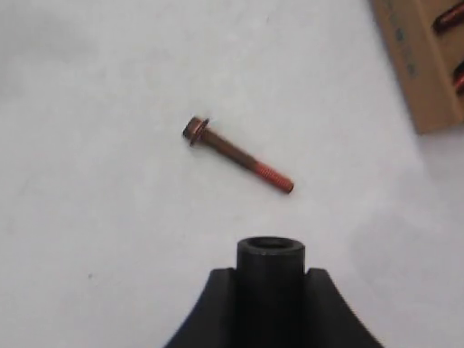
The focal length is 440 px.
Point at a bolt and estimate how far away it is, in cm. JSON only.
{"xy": [237, 156], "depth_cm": 27.1}
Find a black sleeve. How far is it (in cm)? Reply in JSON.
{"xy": [270, 317], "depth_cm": 10.4}
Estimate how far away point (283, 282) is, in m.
0.105
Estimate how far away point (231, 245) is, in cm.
27.7
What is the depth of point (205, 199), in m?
0.276
